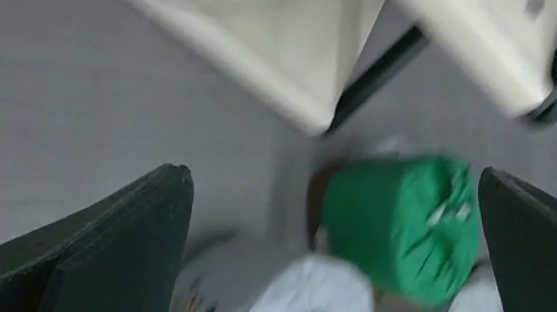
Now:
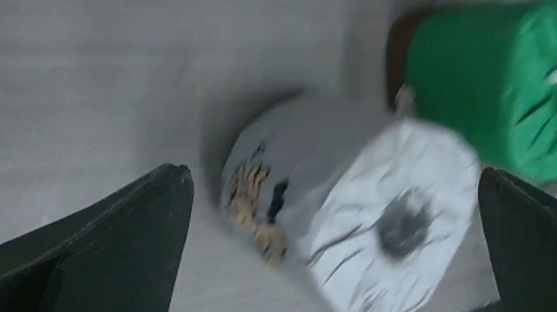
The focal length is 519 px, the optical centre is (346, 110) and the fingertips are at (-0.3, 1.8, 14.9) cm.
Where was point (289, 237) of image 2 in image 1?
out of view
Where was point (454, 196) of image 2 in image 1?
out of view
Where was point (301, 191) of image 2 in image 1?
out of view
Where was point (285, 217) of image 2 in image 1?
out of view
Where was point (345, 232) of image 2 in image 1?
out of view
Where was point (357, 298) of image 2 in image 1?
out of view
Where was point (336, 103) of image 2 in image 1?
[261, 243]
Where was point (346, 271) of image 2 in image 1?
out of view
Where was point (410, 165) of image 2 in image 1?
[312, 291]
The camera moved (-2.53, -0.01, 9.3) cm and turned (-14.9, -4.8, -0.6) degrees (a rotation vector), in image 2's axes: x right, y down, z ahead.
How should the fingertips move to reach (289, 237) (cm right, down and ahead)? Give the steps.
In image 1: out of view, so can't triangulate
Depth ≈ 23.8 cm
Right of the camera = (x - centre x) * depth / focal length = (289 - 346) * 23.8 / 519 = -2.6 cm
Down from the camera = (y - centre y) * depth / focal length = (237 - 110) * 23.8 / 519 = 5.8 cm
Offset = (right, down, depth) - fingertips = (-2.6, 5.8, 23.8) - (-0.3, 1.8, 14.9) = (-2.3, 4.0, 8.9) cm
Is that point where the fingertips would close? no
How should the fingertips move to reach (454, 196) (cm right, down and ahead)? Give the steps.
In image 1: out of view, so can't triangulate
Depth ≈ 27.8 cm
Right of the camera = (x - centre x) * depth / focal length = (454 - 346) * 27.8 / 519 = 5.8 cm
Down from the camera = (y - centre y) * depth / focal length = (196 - 110) * 27.8 / 519 = 4.6 cm
Offset = (right, down, depth) - fingertips = (5.8, 4.6, 27.8) - (-0.3, 1.8, 14.9) = (6.1, 2.8, 12.9) cm
Is that point where the fingertips would close? no
